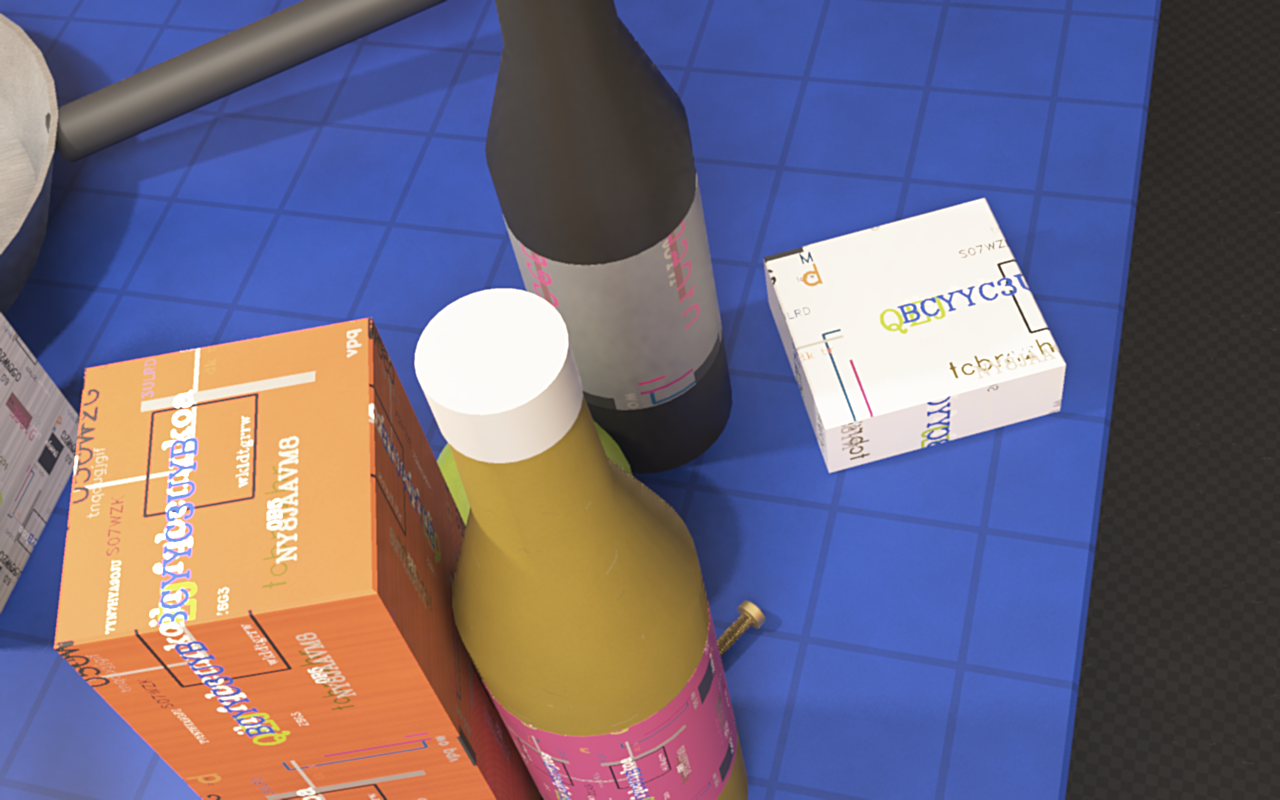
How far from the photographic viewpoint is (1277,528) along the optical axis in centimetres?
153.4

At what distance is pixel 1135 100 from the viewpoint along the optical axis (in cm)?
63.2

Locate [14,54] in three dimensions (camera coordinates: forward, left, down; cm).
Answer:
(68.7, 26.7, -14.7)

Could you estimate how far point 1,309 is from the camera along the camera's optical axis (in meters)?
0.64

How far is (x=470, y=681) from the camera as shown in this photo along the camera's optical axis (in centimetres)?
40.1

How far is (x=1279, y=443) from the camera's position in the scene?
1.59 m

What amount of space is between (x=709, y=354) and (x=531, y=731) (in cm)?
17.6

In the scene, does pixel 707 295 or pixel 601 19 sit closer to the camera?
pixel 601 19

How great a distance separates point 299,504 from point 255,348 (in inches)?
1.75

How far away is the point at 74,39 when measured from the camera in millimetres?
744

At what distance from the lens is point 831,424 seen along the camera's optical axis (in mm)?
531

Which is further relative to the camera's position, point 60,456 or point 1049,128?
point 1049,128

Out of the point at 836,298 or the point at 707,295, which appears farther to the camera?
the point at 836,298

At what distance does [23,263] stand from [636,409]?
0.901 feet

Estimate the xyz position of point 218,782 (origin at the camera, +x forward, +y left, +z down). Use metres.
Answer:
(0.381, 0.100, 0.091)

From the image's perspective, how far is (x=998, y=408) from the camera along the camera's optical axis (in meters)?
0.55

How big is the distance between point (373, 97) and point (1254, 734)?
1.07 m
